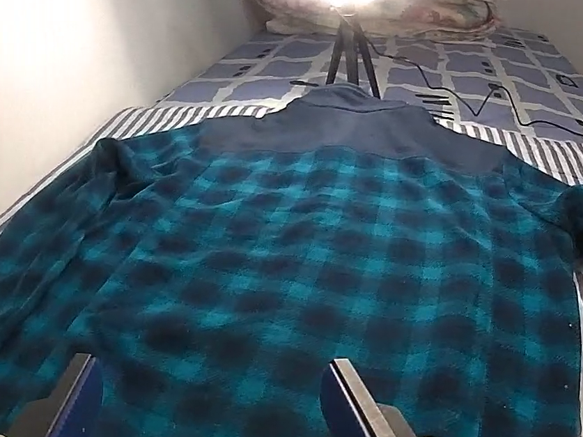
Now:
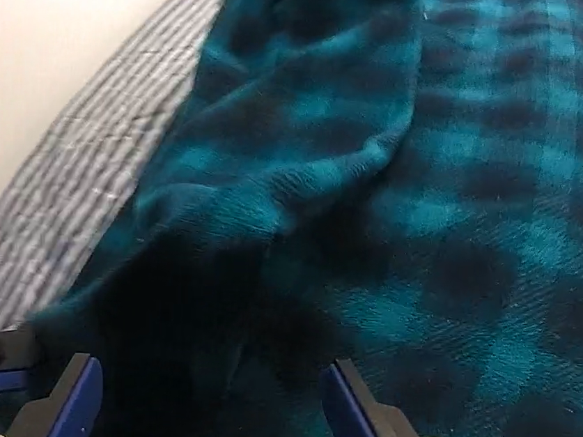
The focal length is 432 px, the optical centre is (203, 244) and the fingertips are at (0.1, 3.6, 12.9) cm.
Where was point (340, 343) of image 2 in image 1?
[157, 382]
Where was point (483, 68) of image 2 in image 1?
[270, 235]
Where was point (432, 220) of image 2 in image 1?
[215, 321]
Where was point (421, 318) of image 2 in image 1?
[204, 370]
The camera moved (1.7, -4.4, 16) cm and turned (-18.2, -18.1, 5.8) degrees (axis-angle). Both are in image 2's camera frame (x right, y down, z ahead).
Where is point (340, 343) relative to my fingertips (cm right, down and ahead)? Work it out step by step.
Match in image 1: (157, 382)
Lens distortion: small
With the camera's turn undone = (157, 382) rotated by (18.2, 18.1, -5.8) degrees = (302, 238)
Parallax in y = 238 - 343 = -105 px
Pixels from centre = 238 - 244 = -6 px
Depth = (focal length × move down - pixels from centre × move ahead) / parallax = (432 × (-4.4) - (-6) × 16) / (-105) = (-1900.8 - (-96)) / (-105) = -1804.8 / (-105) = 17.2 cm
Right of the camera ≈ 5.8 cm
Down from the camera ≈ 4.1 cm
Offset = (right, down, depth) - fingertips = (5.8, 4.1, 17.2) - (0.1, 3.6, 12.9) = (5.7, 0.5, 4.3) cm
Between the fingers? no
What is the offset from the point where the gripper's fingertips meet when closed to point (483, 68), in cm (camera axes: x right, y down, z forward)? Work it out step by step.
Match in image 1: (270, 235)
Lens distortion: too large to triangulate
Depth by eye ≈ 20.8 cm
Right of the camera ≈ 17.2 cm
Down from the camera ≈ -10.8 cm
Offset = (right, down, depth) - fingertips = (17.2, -10.8, 20.8) - (0.1, 3.6, 12.9) = (17.1, -14.4, 7.9) cm
Between the fingers? no
